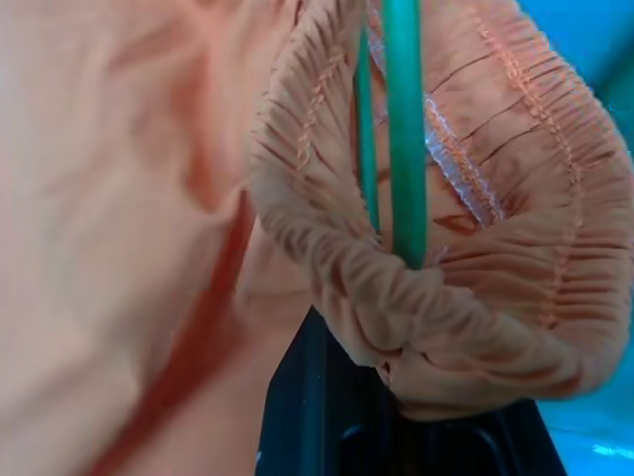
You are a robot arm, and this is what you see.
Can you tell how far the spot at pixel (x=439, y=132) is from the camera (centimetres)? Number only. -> 10.6
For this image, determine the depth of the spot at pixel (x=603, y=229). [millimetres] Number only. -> 73
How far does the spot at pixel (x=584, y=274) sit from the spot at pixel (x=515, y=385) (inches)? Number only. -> 0.8
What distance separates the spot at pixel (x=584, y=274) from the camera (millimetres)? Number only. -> 68
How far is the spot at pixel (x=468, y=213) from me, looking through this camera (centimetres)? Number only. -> 9.8
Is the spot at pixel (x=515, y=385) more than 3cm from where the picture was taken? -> Yes
